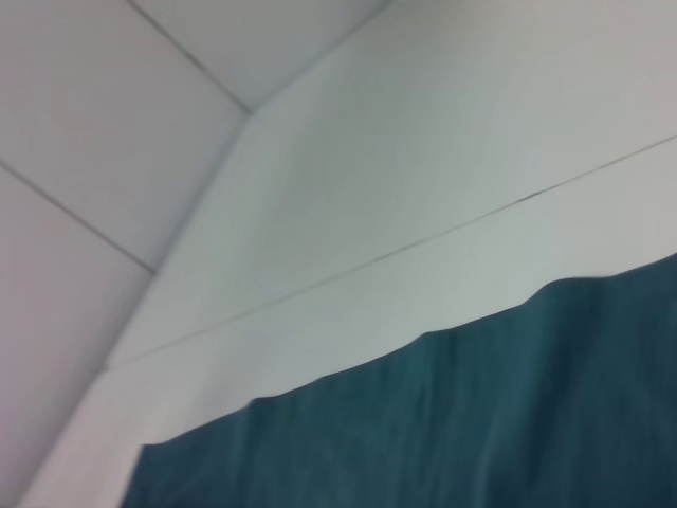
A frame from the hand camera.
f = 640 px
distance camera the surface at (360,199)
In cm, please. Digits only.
63.8
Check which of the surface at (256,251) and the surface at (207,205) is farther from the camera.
surface at (207,205)
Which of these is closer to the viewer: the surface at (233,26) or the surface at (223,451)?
surface at (223,451)
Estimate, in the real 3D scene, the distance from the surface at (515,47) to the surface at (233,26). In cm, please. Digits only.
62.3
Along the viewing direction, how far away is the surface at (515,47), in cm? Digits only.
59.3
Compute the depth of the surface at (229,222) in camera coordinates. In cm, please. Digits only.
91.9
